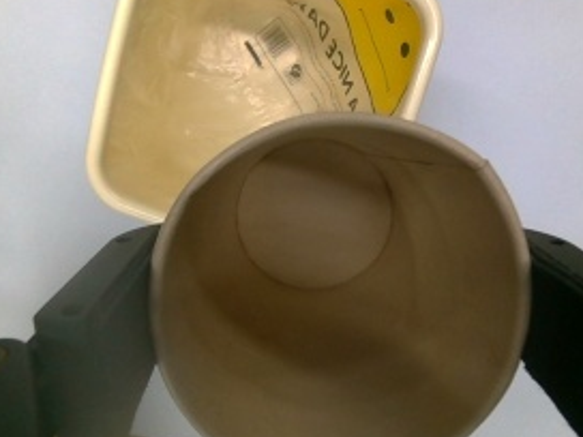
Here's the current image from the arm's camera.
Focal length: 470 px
- the surface at (395, 339) z distance from camera: 13 cm
- pixel of the brown paper cup: (341, 298)
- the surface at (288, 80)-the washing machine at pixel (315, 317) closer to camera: not in this picture
